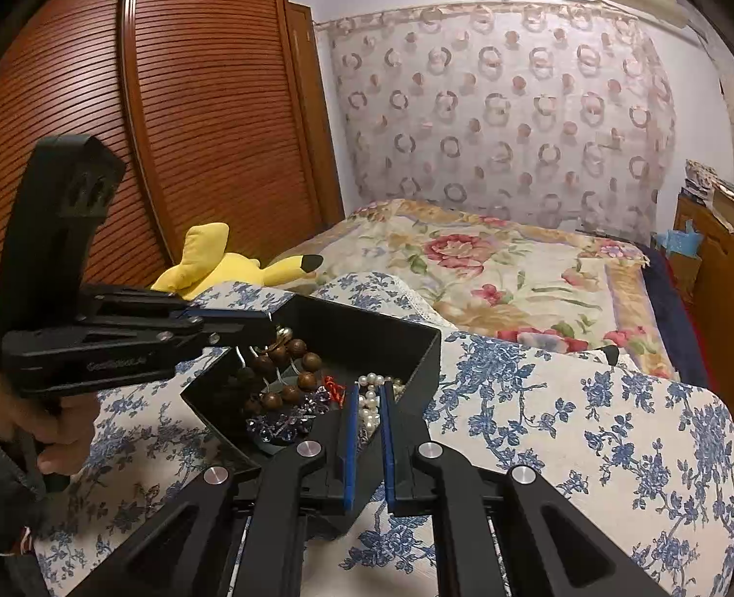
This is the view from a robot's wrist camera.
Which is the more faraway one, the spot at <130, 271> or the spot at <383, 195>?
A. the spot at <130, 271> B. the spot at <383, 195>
B
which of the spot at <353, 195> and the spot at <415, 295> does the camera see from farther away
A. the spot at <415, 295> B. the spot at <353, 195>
B
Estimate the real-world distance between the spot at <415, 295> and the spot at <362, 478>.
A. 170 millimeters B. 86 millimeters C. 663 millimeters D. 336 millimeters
C
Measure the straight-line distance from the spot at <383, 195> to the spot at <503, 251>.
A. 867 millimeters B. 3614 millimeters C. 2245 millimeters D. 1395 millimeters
D
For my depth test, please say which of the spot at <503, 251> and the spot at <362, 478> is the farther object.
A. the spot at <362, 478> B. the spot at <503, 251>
B
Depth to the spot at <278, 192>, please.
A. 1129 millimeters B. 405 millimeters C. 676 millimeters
A
